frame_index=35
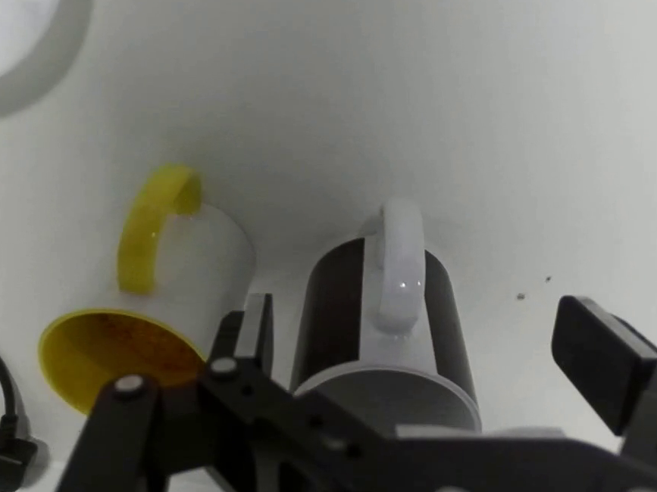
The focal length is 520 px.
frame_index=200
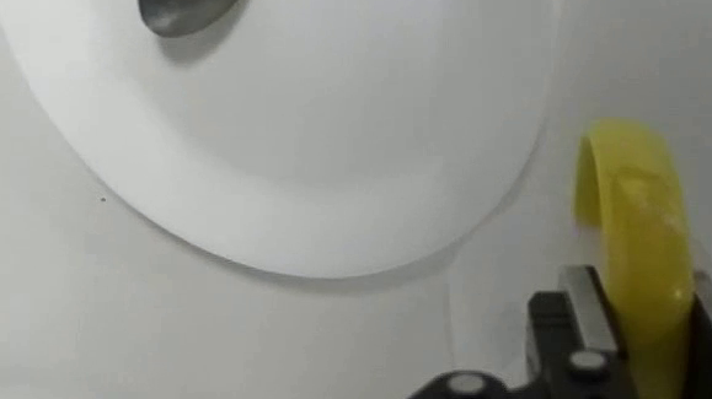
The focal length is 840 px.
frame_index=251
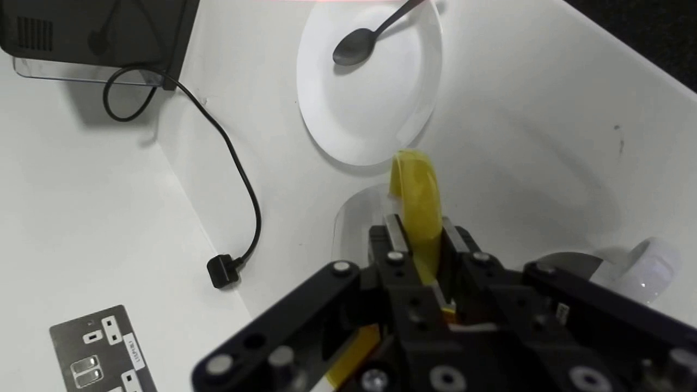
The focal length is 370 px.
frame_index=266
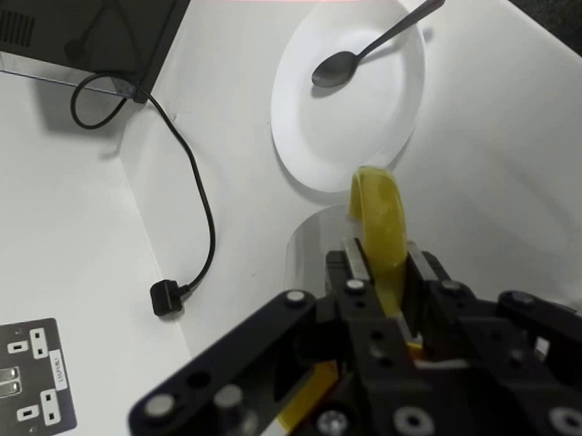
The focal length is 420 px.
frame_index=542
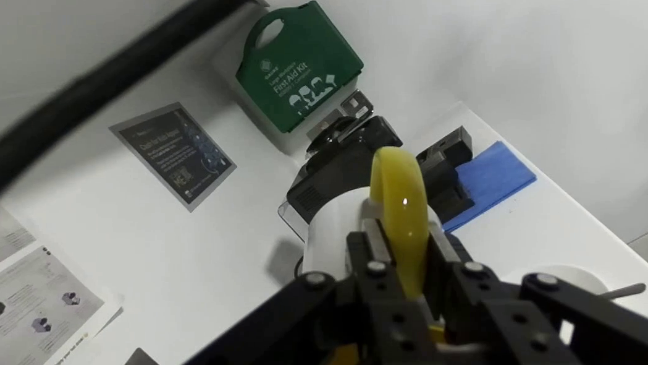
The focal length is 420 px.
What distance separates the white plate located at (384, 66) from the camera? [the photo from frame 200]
Estimated at 27.6 centimeters.
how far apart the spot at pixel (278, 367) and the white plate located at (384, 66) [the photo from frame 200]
I get 15.1 centimeters.
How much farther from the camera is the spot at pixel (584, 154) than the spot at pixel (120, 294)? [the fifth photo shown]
Around 80.8 centimeters, I think.
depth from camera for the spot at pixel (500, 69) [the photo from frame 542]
Close to 133.7 centimeters.
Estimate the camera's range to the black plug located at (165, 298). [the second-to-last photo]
About 59.4 centimeters.
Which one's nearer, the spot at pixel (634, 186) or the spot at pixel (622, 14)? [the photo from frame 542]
The spot at pixel (622, 14) is closer to the camera.
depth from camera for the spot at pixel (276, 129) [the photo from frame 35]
It's about 25.8 centimeters away.
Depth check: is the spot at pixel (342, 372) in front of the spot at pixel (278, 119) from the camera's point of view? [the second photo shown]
no
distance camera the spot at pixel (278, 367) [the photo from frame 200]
About 36.4 centimeters.
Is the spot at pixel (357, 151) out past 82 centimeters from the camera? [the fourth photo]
no
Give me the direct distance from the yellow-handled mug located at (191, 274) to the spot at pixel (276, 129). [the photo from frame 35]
I'd say 8.3 centimeters.
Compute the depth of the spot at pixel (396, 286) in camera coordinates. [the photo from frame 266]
Looks like 15.3 centimeters.
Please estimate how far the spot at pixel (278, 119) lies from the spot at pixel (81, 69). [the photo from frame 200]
Estimated: 7.0 centimeters.
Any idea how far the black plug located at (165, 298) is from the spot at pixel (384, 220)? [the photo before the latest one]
approx 50.3 centimeters
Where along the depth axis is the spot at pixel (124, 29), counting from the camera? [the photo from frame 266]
It's about 60.7 centimeters away.
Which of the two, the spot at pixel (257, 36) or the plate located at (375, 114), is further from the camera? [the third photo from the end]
The more distant is the spot at pixel (257, 36).
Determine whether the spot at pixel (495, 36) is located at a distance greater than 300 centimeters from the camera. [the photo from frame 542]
no
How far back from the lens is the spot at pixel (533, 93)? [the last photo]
135.5 centimeters from the camera.
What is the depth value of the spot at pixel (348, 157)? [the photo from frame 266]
39.9 centimeters from the camera.
